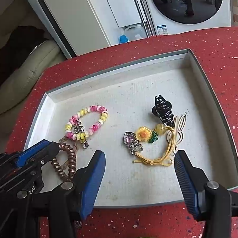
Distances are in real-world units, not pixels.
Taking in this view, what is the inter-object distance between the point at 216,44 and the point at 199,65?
12.6 cm

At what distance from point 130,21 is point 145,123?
1.134 m

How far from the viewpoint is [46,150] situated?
0.187 meters

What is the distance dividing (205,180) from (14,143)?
1.328 feet

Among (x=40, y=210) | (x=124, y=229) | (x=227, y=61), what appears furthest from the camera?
(x=227, y=61)

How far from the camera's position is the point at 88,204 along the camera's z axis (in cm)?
7.7

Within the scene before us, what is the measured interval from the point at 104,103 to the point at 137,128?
0.083 meters

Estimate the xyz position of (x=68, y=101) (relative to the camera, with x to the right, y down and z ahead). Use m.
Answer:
(-0.104, -0.035, 0.318)

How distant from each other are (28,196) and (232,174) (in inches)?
6.54

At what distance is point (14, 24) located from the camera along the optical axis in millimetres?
1069

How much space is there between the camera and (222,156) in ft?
0.470

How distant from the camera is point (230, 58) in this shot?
0.724 ft

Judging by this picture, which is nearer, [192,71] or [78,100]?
[192,71]

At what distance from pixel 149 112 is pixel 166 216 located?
13.8 centimetres

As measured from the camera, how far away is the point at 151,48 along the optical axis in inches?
12.71

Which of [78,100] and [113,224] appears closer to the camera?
[113,224]

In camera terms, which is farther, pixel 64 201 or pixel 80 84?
pixel 80 84

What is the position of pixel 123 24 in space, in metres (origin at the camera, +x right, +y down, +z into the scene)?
(0.013, -0.734, 1.094)

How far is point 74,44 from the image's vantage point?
0.966 metres

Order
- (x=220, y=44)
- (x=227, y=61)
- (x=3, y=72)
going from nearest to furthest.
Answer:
(x=227, y=61)
(x=220, y=44)
(x=3, y=72)

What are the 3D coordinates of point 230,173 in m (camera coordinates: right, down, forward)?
(0.109, 0.056, 0.126)

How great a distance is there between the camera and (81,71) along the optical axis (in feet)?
1.234

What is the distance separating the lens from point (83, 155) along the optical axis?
8.84 inches
